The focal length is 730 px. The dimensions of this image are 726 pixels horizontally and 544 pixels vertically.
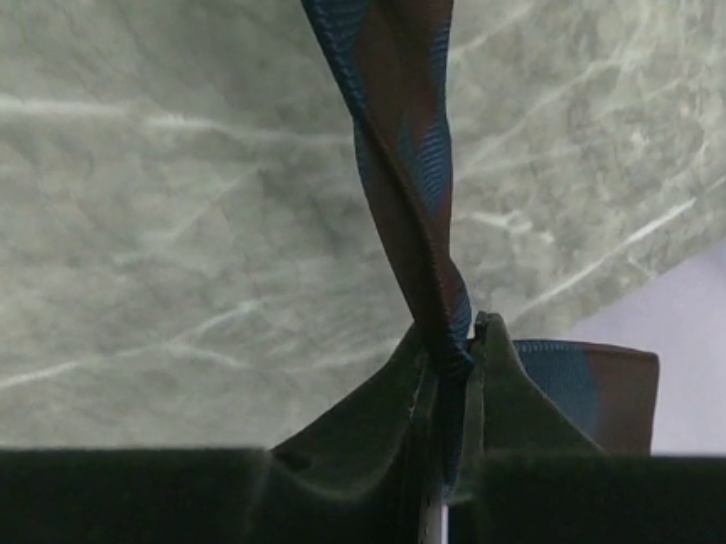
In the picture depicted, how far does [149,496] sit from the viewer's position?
35 millimetres

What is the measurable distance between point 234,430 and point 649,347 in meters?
0.173

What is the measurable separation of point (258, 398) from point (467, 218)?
8.9 centimetres

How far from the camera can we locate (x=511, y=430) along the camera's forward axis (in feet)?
0.281

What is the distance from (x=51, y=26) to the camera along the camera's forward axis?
0.463 feet

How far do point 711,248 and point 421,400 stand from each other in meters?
0.270

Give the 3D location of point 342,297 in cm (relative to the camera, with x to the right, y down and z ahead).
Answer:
(-0.5, 0.8, 22.5)

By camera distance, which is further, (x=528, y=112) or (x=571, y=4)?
(x=528, y=112)

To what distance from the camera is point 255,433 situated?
0.258 meters

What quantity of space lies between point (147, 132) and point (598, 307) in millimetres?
198

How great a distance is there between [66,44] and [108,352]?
0.088 m

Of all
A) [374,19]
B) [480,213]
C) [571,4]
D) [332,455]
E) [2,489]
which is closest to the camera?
[2,489]

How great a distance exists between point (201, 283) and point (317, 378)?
65 mm

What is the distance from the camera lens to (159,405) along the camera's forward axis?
22.8 cm

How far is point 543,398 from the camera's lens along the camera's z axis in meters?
0.096

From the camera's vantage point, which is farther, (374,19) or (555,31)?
(555,31)

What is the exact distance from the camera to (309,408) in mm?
259

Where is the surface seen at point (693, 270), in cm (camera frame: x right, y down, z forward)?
(15.1, 0.0, 31.5)

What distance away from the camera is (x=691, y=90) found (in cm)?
21.9

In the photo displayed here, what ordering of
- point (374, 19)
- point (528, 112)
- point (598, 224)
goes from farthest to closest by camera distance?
point (598, 224), point (528, 112), point (374, 19)

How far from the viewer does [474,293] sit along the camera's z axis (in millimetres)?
252

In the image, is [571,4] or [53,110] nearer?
[53,110]

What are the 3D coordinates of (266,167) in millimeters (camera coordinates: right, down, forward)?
(-22, -25, 181)
